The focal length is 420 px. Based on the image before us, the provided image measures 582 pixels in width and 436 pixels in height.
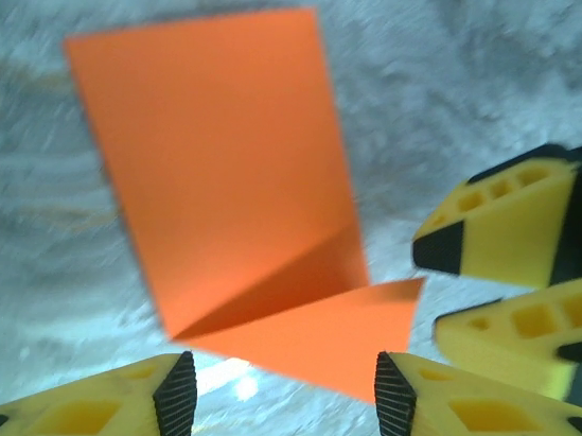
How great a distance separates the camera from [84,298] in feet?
0.397

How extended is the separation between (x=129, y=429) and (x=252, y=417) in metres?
0.112

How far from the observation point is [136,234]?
5.14 inches

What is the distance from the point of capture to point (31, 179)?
112mm

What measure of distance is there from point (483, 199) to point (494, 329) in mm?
62

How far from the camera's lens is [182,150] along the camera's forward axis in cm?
14.0

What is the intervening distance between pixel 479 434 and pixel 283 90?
139 mm

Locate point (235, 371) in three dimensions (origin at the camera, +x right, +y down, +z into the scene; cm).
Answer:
(-2.1, 5.8, 15.5)

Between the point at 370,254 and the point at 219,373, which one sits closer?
the point at 219,373

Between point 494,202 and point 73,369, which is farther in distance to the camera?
point 494,202

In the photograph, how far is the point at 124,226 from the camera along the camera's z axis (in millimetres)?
128

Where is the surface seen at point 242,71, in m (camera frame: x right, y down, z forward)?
(-0.018, -0.054, 0.154)

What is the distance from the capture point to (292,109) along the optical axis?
0.556 feet

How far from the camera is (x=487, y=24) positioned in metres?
0.271

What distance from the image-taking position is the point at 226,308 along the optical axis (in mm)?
152

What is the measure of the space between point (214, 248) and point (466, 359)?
0.297 feet

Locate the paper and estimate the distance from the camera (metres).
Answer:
(222,155), 0.150 metres

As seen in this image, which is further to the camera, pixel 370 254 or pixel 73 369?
pixel 370 254
